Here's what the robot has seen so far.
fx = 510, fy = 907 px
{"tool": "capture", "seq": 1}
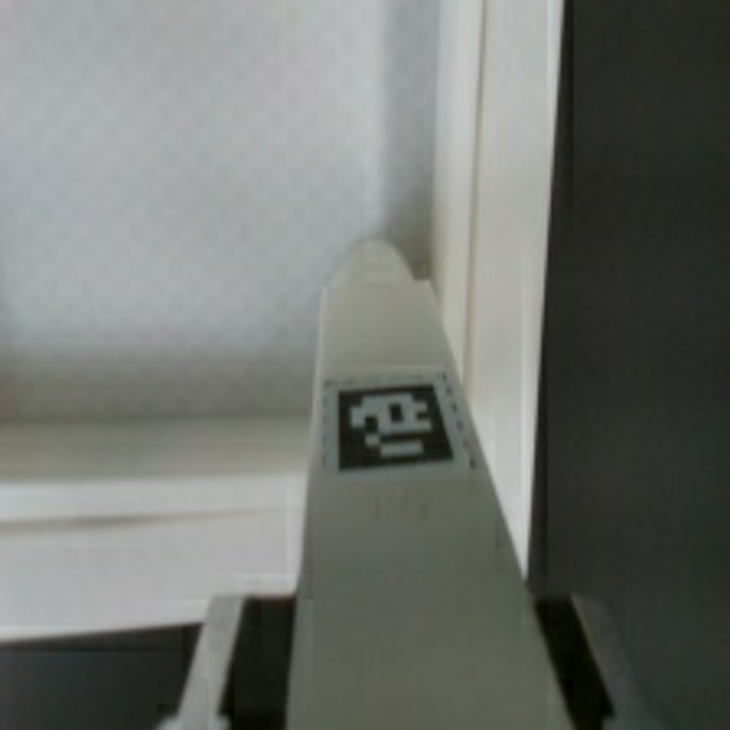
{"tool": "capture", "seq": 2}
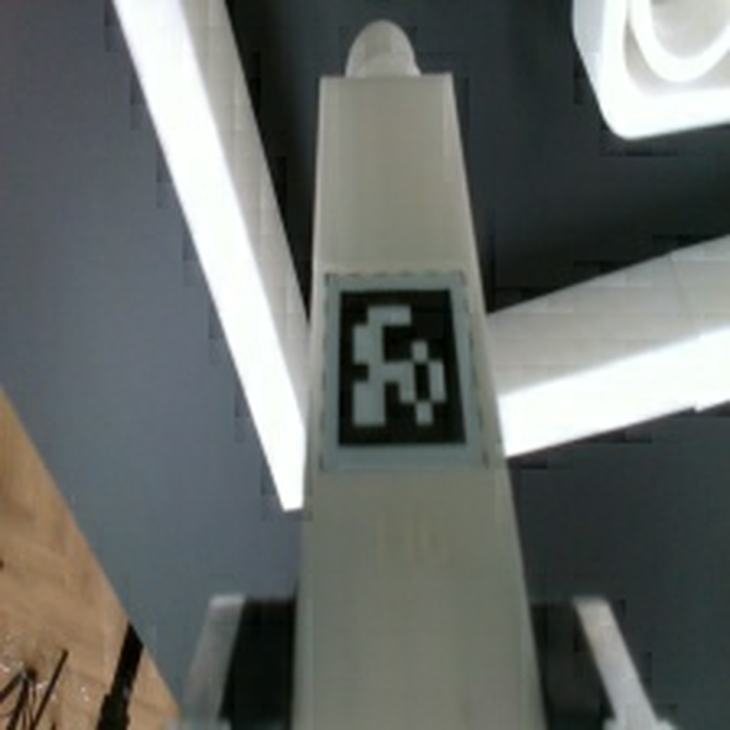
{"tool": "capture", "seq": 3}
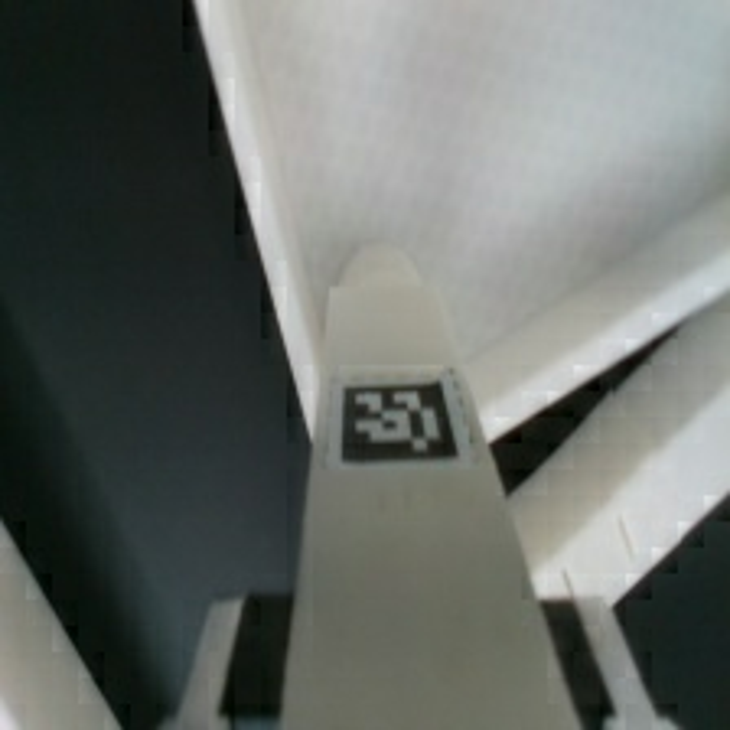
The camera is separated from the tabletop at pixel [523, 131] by 170 mm.
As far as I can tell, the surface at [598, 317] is 160 mm from the camera.
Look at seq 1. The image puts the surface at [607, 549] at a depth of 204 mm.
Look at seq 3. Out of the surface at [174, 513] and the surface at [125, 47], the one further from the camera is the surface at [174, 513].
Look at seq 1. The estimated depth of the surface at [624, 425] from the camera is 194 mm.
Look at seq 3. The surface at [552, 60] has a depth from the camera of 166 mm.
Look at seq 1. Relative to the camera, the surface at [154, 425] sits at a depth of 174 mm.
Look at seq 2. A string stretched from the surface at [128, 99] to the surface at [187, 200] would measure 46 mm.
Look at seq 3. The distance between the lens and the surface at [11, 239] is 173 mm.
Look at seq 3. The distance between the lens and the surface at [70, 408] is 185 mm.
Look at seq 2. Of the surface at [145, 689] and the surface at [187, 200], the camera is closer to the surface at [187, 200].
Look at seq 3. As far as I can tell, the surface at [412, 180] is 172 mm from the camera.
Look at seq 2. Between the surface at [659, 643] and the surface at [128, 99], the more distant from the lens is the surface at [659, 643].
